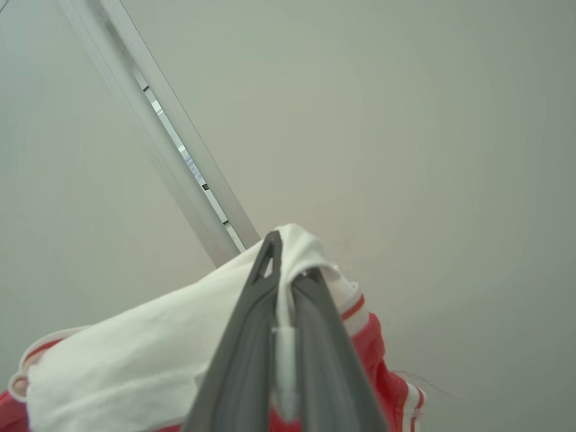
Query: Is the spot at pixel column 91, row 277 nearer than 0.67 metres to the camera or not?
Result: Yes.
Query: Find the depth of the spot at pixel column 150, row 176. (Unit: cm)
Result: Roughly 37.4 centimetres.
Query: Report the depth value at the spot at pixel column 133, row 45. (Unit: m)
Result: Roughly 0.336 metres.
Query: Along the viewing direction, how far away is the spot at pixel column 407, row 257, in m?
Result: Roughly 0.321 metres.
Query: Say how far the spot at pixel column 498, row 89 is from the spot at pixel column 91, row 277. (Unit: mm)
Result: Roughly 551 millimetres.
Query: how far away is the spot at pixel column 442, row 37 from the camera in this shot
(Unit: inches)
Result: Roughly 11.5 inches.
